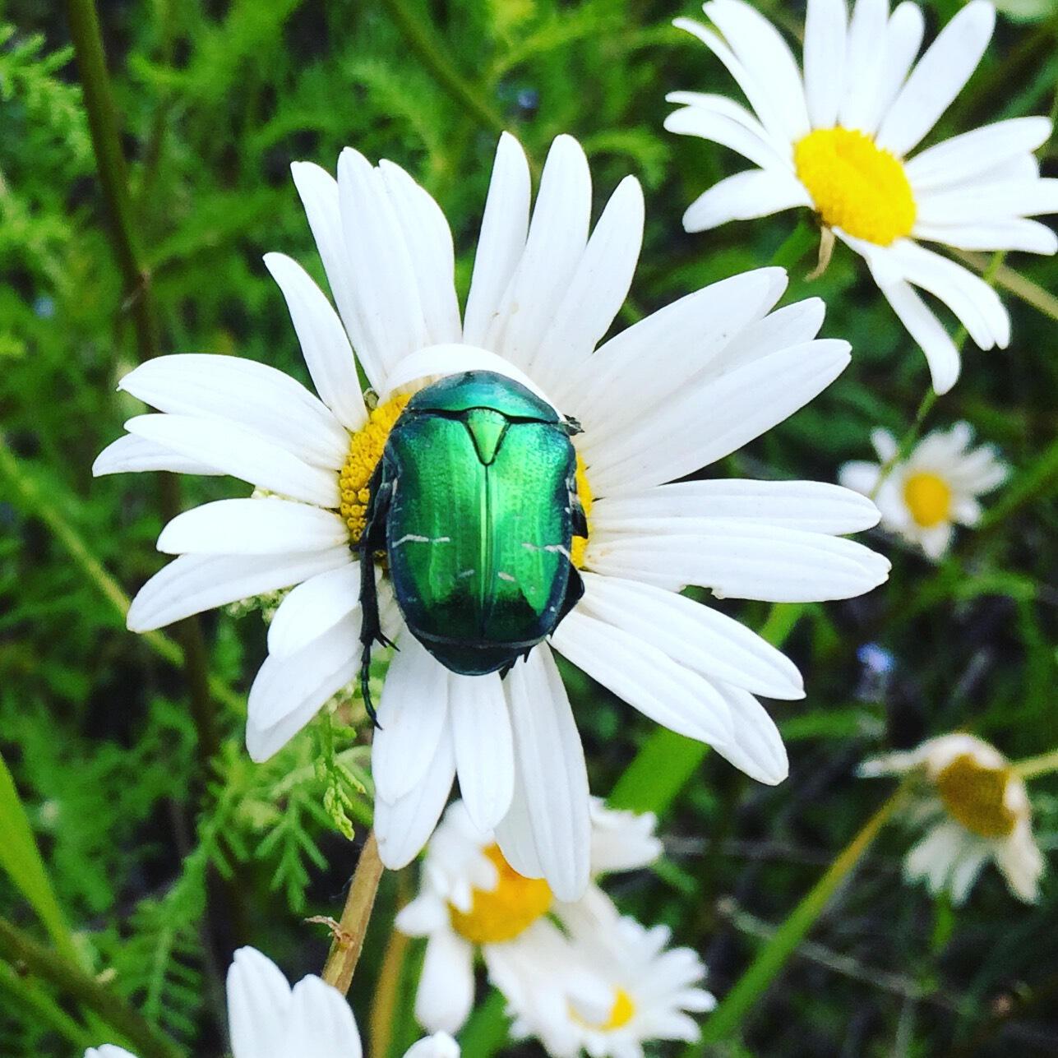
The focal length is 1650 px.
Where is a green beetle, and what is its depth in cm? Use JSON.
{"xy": [475, 524], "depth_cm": 10.6}
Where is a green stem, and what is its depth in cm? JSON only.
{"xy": [789, 935], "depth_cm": 14.2}
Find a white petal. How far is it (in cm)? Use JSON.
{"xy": [745, 563], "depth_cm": 10.8}
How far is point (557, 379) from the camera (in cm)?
11.8
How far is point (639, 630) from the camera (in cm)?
10.9
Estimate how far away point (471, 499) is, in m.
0.107
